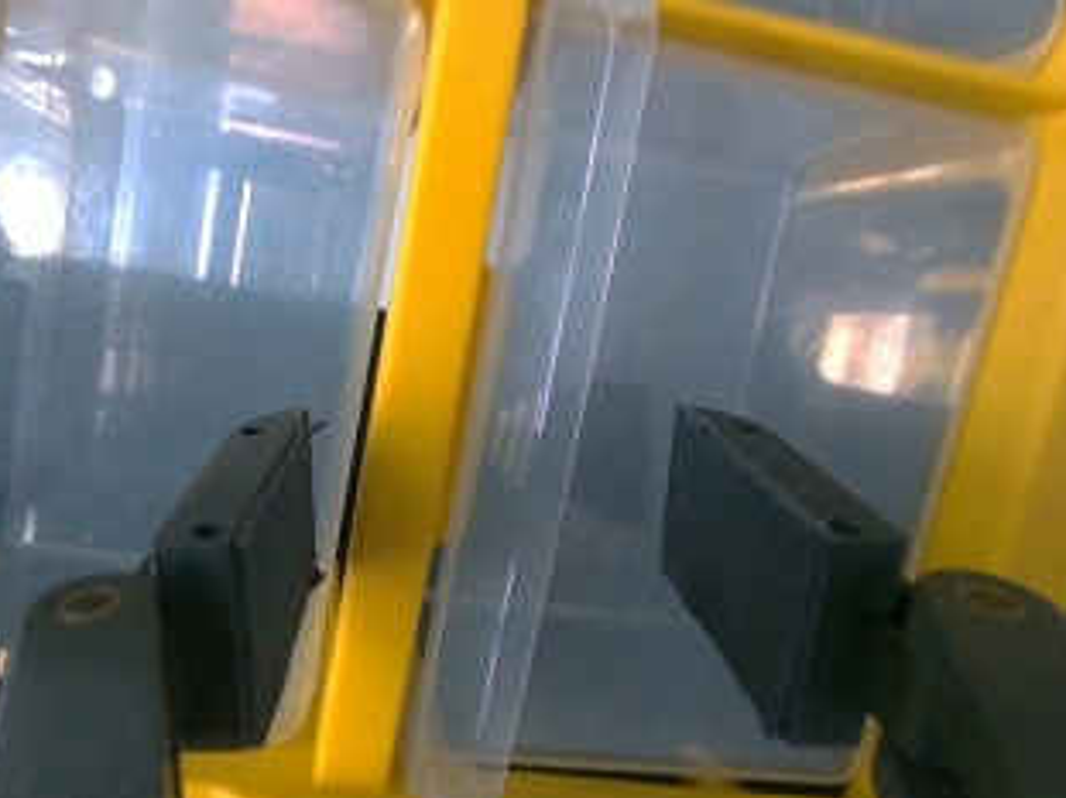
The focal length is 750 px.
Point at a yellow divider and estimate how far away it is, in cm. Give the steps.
Location: (416, 412)
Endpoints: (378, 385), (466, 399)
Size in the image = sqrt((466 - 378)^2 + (399 - 385)^2) = 89 px
Actual size ≈ 1.2 cm
Distance = focal length * actual size / size in the image = 750 * 1.2 / 89 = 10.1 cm
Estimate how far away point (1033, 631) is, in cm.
6.1
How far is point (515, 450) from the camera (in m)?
0.11
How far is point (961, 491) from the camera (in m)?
0.12
